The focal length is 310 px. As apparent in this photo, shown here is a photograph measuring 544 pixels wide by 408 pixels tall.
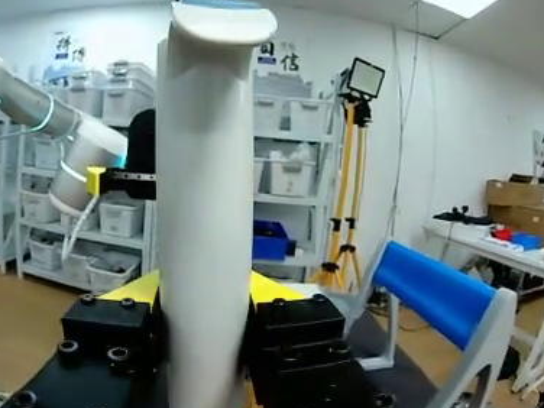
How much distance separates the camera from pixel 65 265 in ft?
6.267

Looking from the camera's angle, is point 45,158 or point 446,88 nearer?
point 45,158

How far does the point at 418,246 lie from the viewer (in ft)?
9.124

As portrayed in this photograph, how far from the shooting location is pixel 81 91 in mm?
1769

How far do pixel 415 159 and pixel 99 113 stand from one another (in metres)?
2.774

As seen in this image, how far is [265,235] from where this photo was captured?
2273 mm

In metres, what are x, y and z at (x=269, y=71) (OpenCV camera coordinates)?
(0.012, -1.115, 2.429)

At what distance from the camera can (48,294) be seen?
1784 millimetres

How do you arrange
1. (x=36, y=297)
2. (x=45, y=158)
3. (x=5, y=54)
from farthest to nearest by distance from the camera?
1. (x=5, y=54)
2. (x=45, y=158)
3. (x=36, y=297)

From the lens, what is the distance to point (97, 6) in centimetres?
215.0

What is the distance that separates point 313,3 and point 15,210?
10.741 ft

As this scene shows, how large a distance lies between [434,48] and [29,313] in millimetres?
4275

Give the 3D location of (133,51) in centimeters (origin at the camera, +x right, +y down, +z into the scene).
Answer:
(-119.4, -135.5, 226.3)

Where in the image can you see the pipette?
(204, 214)

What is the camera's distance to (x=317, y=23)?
2.437 metres

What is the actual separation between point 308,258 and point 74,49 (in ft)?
9.108

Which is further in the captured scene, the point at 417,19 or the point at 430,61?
the point at 430,61

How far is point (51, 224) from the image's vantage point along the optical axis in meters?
1.844
